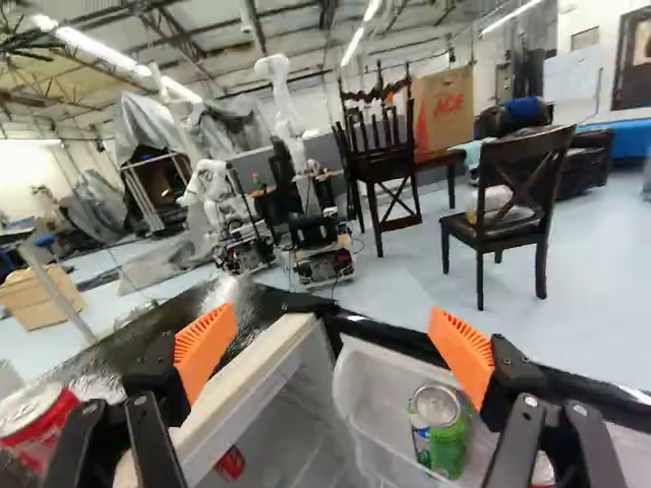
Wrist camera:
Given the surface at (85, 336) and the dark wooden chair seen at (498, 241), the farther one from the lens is the surface at (85, 336).
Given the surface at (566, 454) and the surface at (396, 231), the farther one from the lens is the surface at (396, 231).
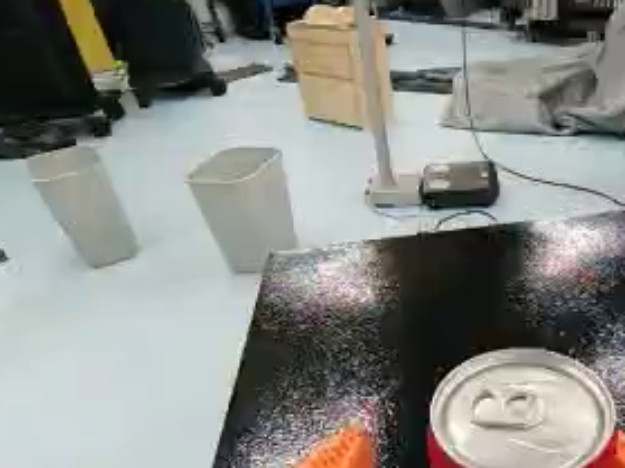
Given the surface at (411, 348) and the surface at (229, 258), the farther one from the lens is the surface at (229, 258).
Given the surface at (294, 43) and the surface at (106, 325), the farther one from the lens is the surface at (294, 43).
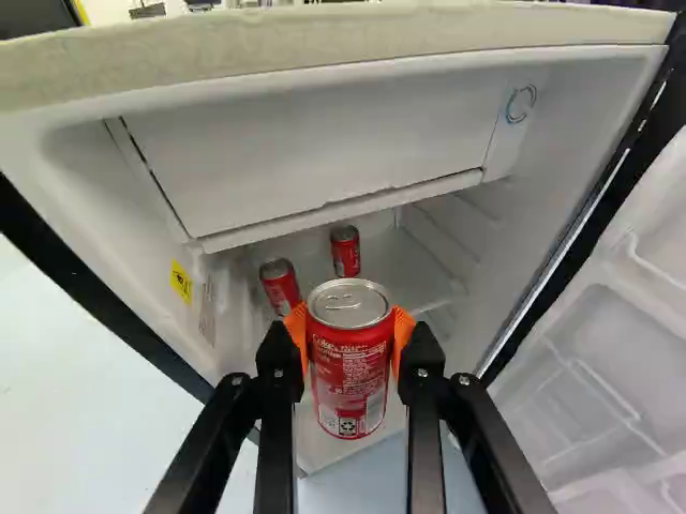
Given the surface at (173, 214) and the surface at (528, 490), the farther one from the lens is the surface at (173, 214).
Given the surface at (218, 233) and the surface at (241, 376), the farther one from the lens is the surface at (218, 233).
